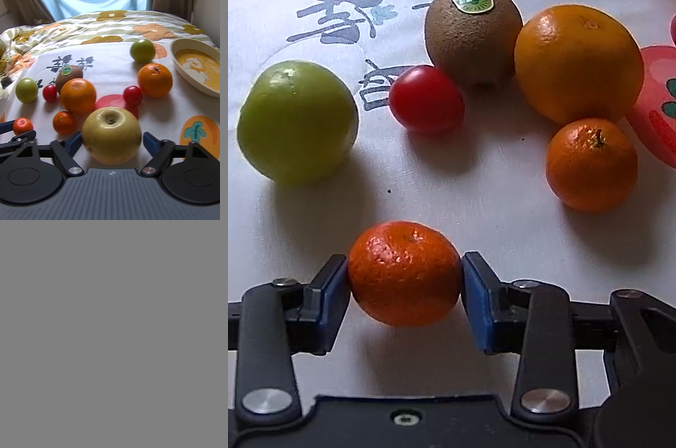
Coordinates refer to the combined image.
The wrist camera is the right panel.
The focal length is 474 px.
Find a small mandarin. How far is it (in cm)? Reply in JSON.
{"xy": [406, 274], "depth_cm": 13.3}
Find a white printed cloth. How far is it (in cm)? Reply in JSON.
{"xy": [478, 200], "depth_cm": 19.5}
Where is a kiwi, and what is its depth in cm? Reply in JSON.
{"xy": [473, 39], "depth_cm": 20.9}
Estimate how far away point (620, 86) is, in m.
0.18
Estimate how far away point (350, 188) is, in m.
0.21
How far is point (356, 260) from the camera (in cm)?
14.1
